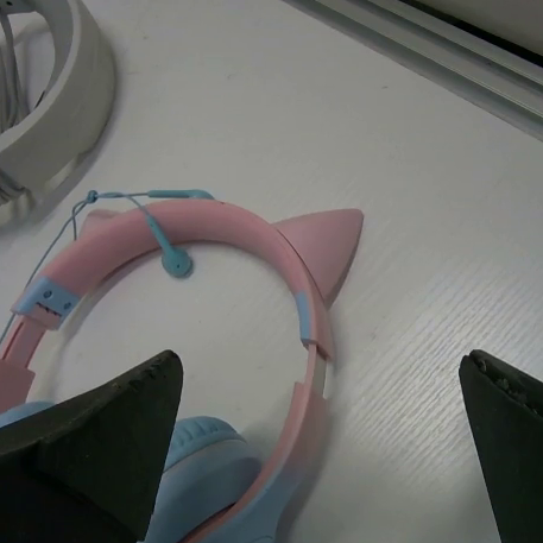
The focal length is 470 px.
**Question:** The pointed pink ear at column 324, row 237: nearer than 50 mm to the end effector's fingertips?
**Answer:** No

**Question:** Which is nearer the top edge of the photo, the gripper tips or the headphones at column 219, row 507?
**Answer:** The gripper tips

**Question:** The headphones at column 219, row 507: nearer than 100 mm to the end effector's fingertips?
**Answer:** Yes

